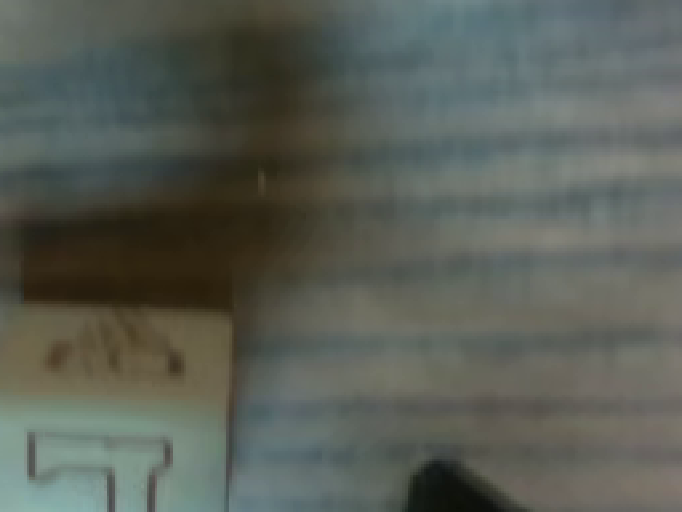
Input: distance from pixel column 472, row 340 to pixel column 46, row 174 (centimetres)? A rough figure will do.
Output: 6 cm
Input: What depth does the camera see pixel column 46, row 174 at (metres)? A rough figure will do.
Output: 0.11 m
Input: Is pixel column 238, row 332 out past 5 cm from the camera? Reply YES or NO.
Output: YES
